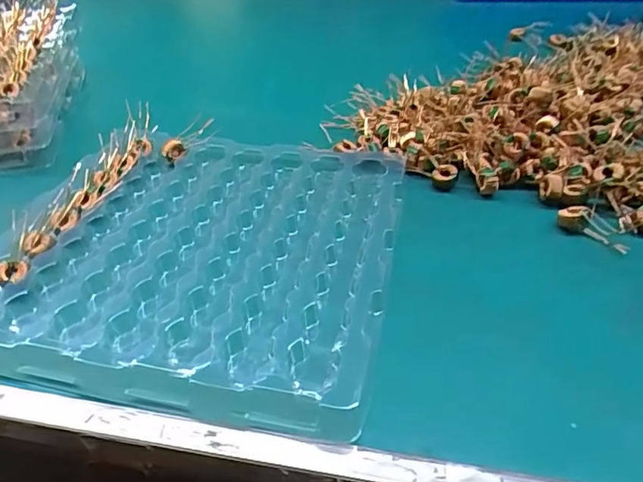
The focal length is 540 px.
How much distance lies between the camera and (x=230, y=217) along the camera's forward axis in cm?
41.8

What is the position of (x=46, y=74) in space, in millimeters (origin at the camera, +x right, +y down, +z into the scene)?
(-289, -175, 552)

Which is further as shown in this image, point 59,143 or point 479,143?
point 59,143

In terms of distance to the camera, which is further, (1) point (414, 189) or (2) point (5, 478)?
(1) point (414, 189)

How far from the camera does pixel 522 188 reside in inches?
18.62

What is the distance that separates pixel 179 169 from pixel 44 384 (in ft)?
0.79

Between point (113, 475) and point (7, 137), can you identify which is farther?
point (7, 137)

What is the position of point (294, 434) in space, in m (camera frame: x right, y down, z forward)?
(-0.014, 0.099, 0.275)

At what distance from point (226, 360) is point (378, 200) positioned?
0.650 feet

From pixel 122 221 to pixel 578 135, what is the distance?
39.8cm

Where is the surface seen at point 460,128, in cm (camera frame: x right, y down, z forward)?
(12.6, -10.3, 50.6)

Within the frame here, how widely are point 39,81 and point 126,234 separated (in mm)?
254

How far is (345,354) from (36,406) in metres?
0.17

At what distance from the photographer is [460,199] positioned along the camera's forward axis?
46.4 cm

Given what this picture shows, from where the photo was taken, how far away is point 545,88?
0.53 meters

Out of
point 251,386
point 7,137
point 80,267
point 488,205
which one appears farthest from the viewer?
point 7,137

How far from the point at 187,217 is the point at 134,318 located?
0.358 ft

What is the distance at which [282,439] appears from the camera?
274 mm

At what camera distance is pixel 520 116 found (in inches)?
20.79

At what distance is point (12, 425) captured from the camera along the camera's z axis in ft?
0.92

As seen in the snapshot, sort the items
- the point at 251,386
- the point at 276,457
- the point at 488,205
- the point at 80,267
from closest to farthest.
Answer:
the point at 276,457 < the point at 251,386 < the point at 80,267 < the point at 488,205

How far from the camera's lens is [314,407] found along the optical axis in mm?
281

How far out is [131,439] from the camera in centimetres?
27.2
